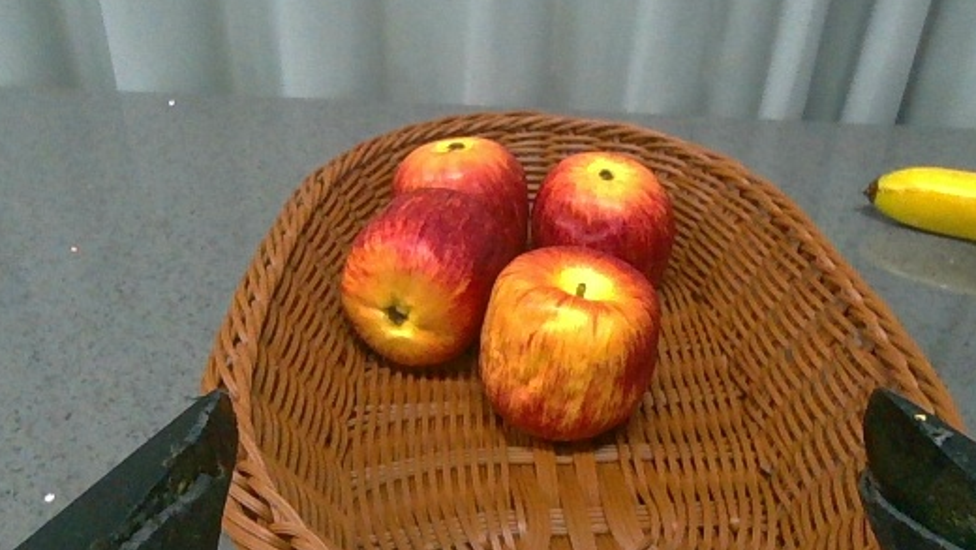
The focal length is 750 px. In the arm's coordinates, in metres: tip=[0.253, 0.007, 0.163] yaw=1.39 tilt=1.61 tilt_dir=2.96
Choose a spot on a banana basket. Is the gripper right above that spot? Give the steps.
Banana basket: at (693, 545)
Spot straight below the gripper: below the picture
Offset right in the picture ≈ 0.070 m
Offset up in the picture ≈ 0.092 m
Picture right, in the arm's axes = (cos(yaw), sin(yaw)) = (cos(1.39), sin(1.39)) = (0.180, 0.984)
Picture up, in the arm's axes = (-sin(yaw), cos(yaw)) = (-0.984, 0.180)
Move = offset right × picture right + offset up × picture up = 0.070 × (0.180, 0.984) + 0.092 × (-0.984, 0.180) = (-0.078, 0.085) m
Goal = tip + move = (0.253, 0.007) + (-0.078, 0.085) = (0.175, 0.092) m
Length of the move = √((-0.078)² + 0.085²) = 0.115 m
Lined up (within 0.02 m)? 0.115 ≥ 0.02, so no
